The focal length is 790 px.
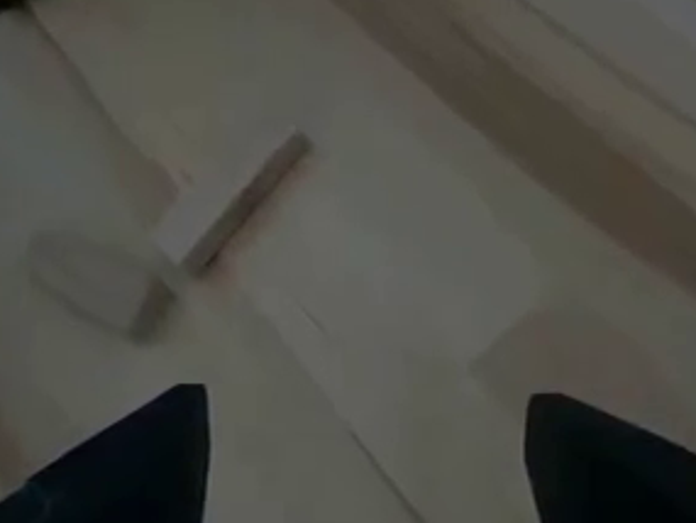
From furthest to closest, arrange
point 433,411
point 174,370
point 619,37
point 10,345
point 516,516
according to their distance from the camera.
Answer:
point 10,345
point 174,370
point 619,37
point 433,411
point 516,516

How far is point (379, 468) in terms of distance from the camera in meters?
0.283

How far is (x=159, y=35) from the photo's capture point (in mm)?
391

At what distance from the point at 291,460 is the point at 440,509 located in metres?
0.059

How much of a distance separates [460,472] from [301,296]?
92mm

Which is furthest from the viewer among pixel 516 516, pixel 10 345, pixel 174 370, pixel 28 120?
pixel 28 120

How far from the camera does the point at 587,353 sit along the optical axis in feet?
0.890

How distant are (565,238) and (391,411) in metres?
0.088

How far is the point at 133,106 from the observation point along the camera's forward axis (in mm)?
382

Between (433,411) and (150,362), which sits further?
(150,362)

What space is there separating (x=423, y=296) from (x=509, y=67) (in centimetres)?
9.8

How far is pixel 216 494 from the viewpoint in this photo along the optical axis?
0.989 feet

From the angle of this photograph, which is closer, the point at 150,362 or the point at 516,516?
the point at 516,516

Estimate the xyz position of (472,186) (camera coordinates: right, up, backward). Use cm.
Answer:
(4.7, 2.8, -30.5)

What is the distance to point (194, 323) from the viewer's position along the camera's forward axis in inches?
12.99

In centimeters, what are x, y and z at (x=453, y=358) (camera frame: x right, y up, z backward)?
(3.7, -3.5, -28.7)

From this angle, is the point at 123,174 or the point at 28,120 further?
the point at 28,120

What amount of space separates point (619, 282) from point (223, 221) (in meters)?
0.157

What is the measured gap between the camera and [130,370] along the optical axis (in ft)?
1.093

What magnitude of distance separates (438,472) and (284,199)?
0.129 m

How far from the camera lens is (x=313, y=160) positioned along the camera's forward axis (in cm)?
33.5

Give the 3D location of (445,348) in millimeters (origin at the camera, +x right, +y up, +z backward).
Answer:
(35, -31, -289)

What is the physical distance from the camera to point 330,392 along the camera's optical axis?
29.9cm
